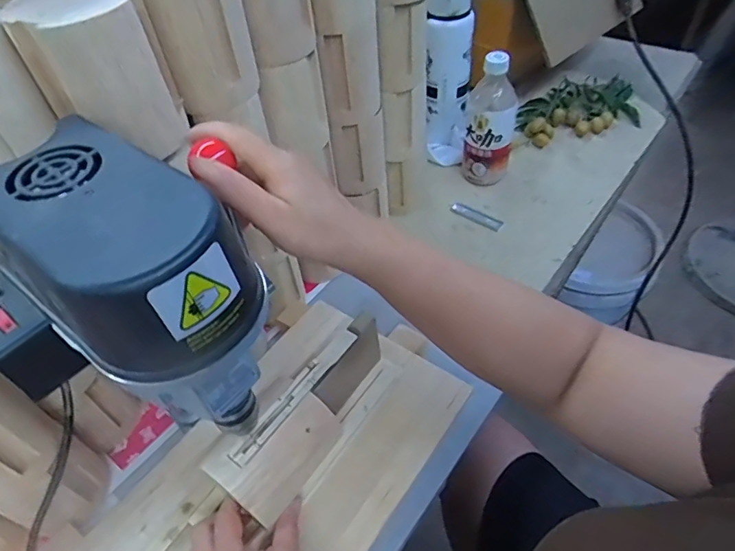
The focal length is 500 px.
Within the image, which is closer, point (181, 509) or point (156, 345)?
point (156, 345)

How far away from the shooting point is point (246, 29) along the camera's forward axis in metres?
0.399

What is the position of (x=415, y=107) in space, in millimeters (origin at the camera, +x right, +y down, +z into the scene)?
(60, -207, 613)

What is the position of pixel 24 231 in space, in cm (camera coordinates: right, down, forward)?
(-15.5, -2.0, 22.5)

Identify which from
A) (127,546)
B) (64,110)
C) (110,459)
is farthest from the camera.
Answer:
(110,459)

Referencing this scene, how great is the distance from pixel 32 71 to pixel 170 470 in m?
0.350

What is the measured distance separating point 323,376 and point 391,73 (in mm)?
346

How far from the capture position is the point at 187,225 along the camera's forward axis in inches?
8.69

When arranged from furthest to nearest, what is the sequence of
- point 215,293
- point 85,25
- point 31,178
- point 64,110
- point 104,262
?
1. point 64,110
2. point 85,25
3. point 31,178
4. point 215,293
5. point 104,262

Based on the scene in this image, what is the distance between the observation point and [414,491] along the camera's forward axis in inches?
19.17

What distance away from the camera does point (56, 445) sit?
42.3cm

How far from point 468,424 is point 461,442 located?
1.9 centimetres

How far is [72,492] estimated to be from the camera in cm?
45.9

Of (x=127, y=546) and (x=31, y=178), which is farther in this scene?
(x=127, y=546)

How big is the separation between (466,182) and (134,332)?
2.018ft

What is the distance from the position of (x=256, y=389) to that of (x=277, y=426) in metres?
0.132

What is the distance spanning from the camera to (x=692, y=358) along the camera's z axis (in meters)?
0.318

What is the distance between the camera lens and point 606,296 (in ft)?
3.453

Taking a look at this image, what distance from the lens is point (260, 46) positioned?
0.422m

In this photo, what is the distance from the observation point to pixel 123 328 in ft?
0.722

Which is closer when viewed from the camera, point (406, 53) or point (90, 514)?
point (90, 514)

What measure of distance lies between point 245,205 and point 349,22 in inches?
10.70

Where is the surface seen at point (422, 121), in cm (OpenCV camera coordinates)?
(7.0, -19.7, 64.0)
